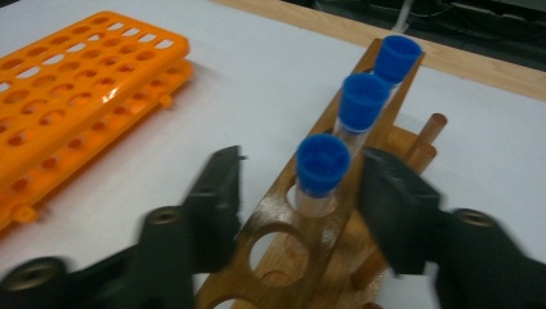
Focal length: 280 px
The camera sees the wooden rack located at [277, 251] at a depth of 7 inches.
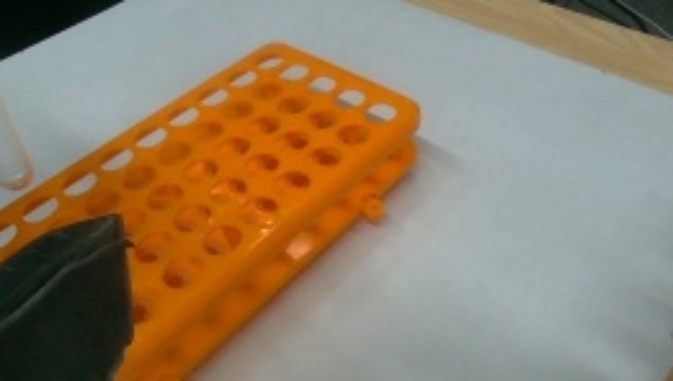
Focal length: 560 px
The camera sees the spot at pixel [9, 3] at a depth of 34 inches.
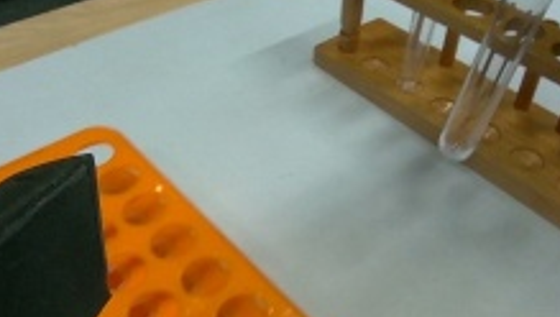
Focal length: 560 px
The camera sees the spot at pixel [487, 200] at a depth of 12 inches.
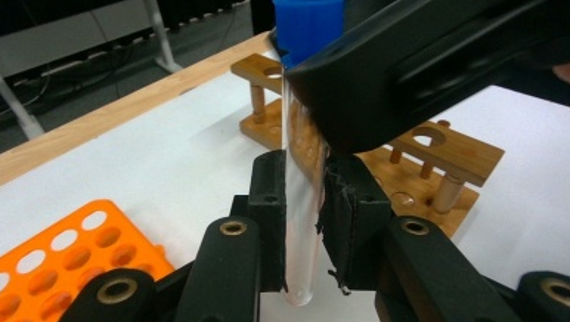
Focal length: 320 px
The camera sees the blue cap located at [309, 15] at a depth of 2 inches.
